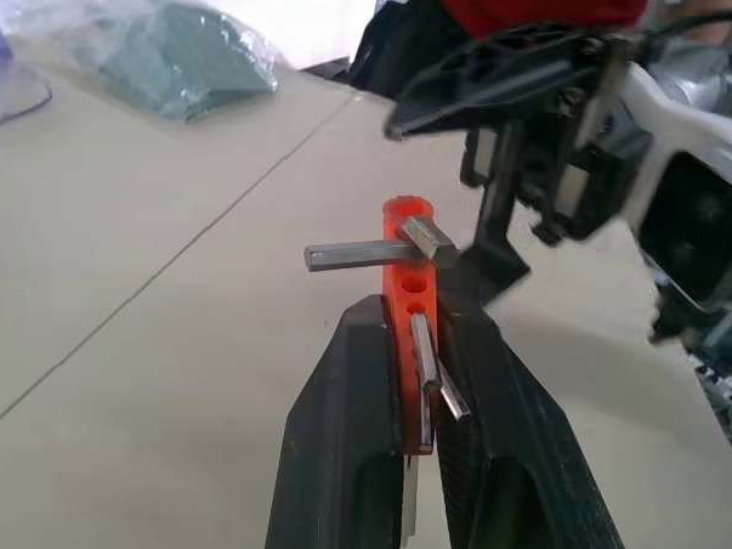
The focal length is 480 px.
Which is closer to the camera if you compare the loose hex key at (357, 256) and the spot at pixel (168, 284)? Reply in plain English.
=> Looking at the loose hex key at (357, 256) and the spot at pixel (168, 284), the camera sits closer to the loose hex key at (357, 256).
What's the spatial distance between the spot at pixel (168, 284) and the holder at (396, 232), in cm? Reply in plain English.
=> Measured point to point, the spot at pixel (168, 284) and the holder at (396, 232) are 24.3 cm apart.
Tell me if the spot at pixel (267, 73) is beyond 100 cm from the camera.
=> No
What's the length of the vector from the spot at pixel (477, 408) to the spot at pixel (420, 343), in cm? Reply in plain English.
=> Going straight from the spot at pixel (477, 408) to the spot at pixel (420, 343) covers 1.5 cm.
How distant is the loose hex key at (357, 256) from the spot at pixel (9, 94), in cm? Reply in plain English.
=> The real-world distance between the spot at pixel (9, 94) and the loose hex key at (357, 256) is approximately 45.3 cm.
Give me the range from the camera to the holder at (396, 232). (in cm) Reply in plain English.
=> The camera is separated from the holder at (396, 232) by 8.9 cm.
In this picture, how far from the camera is the spot at pixel (676, 332), in cm? Reply in plain English.
=> Along the camera's viewing axis, the spot at pixel (676, 332) is 18.5 cm out.
